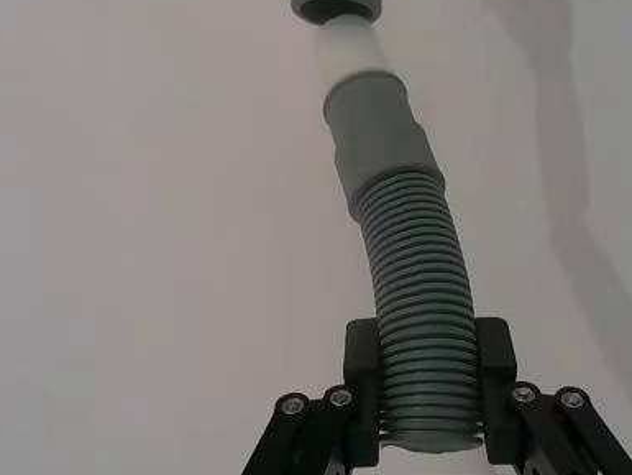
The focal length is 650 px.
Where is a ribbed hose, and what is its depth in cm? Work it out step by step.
Position in the image: (422, 298)
Endpoints: (404, 173), (437, 451)
Size in the image = √((437 − 404)² + (451 − 173)²) = 280 px
Physical size ≈ 7.3 cm
Depth = focal length × physical size / size in the image = 650 × 7.3 / 280 = 16.9 cm
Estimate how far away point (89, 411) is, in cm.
38.3
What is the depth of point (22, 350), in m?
0.38
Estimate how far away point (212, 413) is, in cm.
37.9
